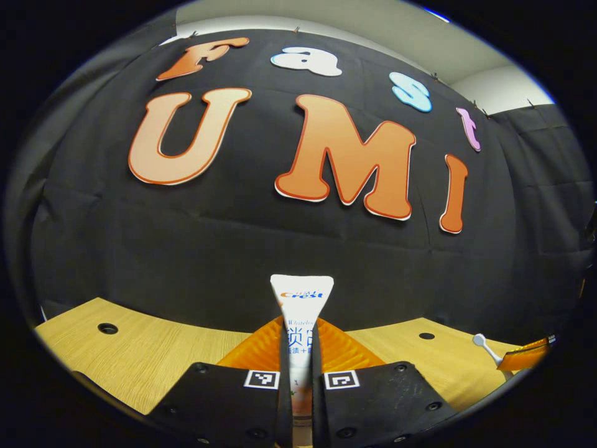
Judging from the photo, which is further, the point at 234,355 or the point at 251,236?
the point at 251,236

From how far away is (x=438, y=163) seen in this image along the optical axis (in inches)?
20.94

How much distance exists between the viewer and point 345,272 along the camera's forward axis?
18.61 inches

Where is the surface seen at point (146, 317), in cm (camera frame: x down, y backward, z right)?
(28.0, -35.9, -40.8)

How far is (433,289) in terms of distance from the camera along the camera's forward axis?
55.9 cm

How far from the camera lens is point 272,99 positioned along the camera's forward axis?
0.41m

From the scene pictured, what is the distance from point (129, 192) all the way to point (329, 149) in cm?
51.0

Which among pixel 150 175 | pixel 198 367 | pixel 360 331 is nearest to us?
pixel 198 367

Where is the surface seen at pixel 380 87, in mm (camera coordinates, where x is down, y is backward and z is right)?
(-528, -478, 279)

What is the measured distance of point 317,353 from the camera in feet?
0.25

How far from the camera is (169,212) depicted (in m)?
0.38

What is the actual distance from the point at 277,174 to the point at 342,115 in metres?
0.26

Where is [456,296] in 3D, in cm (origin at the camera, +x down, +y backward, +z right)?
(35.3, -60.8, 69.8)

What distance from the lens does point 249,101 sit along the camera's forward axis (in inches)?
15.80

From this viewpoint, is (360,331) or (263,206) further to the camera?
(360,331)

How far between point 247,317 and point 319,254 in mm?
250

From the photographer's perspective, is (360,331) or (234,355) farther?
(360,331)

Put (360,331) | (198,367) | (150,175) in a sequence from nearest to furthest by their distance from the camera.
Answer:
(198,367)
(150,175)
(360,331)

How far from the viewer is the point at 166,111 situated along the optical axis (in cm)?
35.5

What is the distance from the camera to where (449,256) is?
56.6cm

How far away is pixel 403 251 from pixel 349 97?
533 mm

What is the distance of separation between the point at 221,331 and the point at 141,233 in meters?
0.34

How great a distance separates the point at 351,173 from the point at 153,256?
52.9 centimetres
